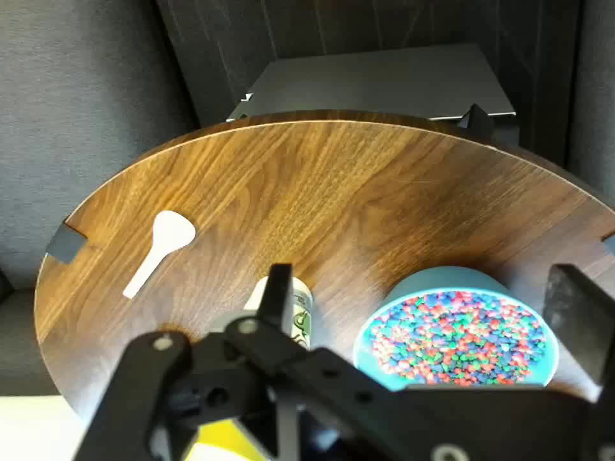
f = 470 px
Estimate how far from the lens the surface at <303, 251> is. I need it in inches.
17.6 inches.
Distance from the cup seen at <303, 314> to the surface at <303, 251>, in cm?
5.9 centimeters.
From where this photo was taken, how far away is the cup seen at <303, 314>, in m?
0.443 meters.
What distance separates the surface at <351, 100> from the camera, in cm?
101.3 centimeters.
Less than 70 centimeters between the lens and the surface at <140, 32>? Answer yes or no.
No.
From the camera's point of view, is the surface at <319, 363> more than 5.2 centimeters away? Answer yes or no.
Yes.
